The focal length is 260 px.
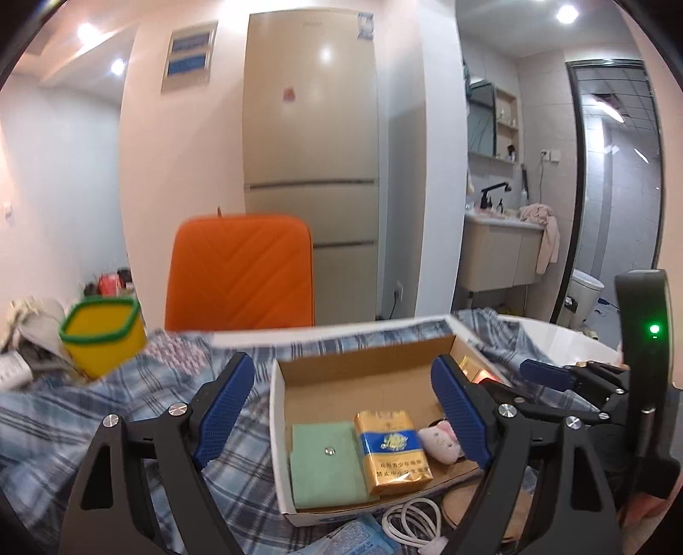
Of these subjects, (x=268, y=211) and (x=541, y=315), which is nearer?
(x=268, y=211)

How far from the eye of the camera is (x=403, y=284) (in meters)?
1.444

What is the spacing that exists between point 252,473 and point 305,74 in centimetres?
112.6

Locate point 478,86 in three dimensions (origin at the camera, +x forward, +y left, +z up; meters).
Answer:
(1.277, -0.987, 1.416)

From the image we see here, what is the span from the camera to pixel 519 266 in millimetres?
1391

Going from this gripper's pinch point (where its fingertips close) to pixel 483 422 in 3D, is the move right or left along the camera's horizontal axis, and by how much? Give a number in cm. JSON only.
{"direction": "right", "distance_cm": 4.5}

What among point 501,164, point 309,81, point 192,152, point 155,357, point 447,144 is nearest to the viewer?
point 155,357

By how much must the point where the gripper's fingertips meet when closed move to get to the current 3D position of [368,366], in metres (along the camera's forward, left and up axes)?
(0.185, -0.035, -0.066)

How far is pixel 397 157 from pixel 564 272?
1.472 m

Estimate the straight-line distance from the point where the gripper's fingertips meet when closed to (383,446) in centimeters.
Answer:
13.1

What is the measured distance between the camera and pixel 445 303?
1.354 meters

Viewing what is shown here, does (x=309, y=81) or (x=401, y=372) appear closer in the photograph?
(x=401, y=372)

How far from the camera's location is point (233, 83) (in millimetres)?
1066

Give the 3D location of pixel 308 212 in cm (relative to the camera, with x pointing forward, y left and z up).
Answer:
(96.4, 11.9, 27.4)

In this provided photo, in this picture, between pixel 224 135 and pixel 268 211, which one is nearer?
pixel 268 211

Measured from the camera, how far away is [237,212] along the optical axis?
1.352 metres

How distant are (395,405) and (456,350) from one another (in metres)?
0.120

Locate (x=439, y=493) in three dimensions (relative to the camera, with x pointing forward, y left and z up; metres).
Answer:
(0.149, -0.079, -0.167)

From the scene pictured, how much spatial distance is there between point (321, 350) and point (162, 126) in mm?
1587

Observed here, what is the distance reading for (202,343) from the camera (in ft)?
1.176

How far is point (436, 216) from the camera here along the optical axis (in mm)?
1154

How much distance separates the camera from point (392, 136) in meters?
1.335

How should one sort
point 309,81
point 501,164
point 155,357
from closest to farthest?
point 155,357, point 309,81, point 501,164

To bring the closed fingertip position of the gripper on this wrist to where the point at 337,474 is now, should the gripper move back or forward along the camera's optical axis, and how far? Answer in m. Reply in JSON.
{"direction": "forward", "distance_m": 0.054}

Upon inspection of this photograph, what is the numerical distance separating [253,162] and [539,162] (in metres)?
2.018

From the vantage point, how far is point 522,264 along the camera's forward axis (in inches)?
54.76

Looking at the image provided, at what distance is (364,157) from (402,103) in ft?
1.919
